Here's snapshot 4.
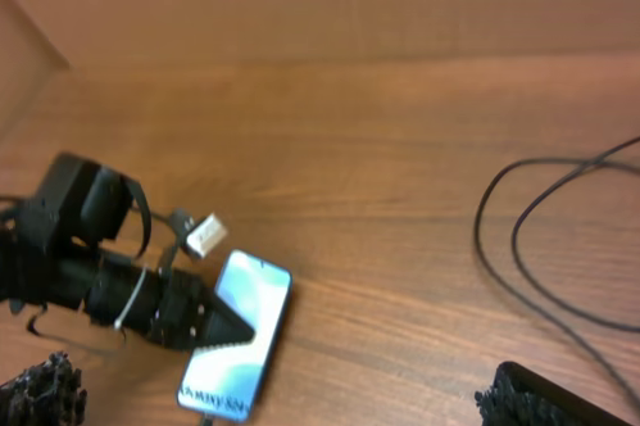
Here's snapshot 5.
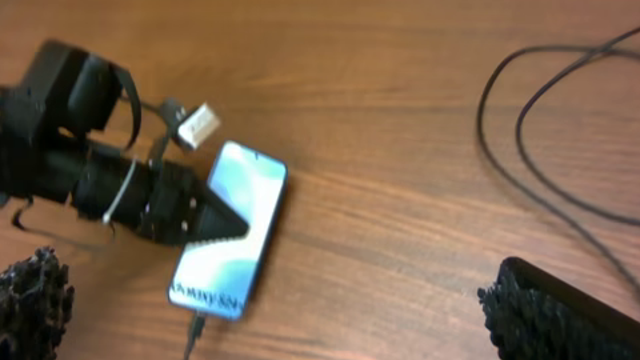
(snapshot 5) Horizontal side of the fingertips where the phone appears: left
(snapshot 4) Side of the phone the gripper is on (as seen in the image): right
